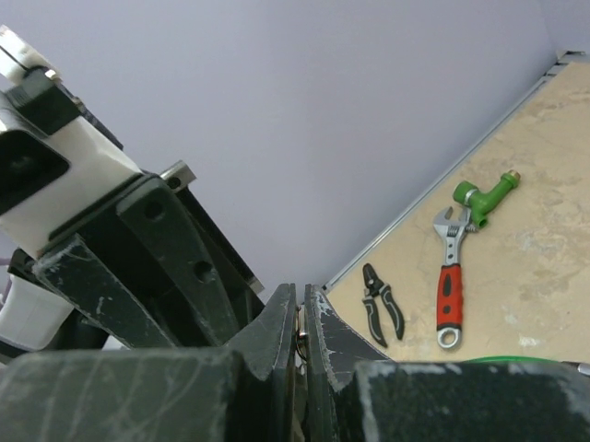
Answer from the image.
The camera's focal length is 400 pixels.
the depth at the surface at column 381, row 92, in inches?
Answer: Estimated at 28.2in.
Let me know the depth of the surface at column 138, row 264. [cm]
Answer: Close to 16.8cm.
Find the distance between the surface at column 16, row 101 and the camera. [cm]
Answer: Looks like 13.8cm.
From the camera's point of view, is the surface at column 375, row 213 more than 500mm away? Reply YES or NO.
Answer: YES
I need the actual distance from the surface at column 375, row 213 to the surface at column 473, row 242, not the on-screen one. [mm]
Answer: Roughly 231mm.
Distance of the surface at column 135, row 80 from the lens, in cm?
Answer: Close to 59.8cm.
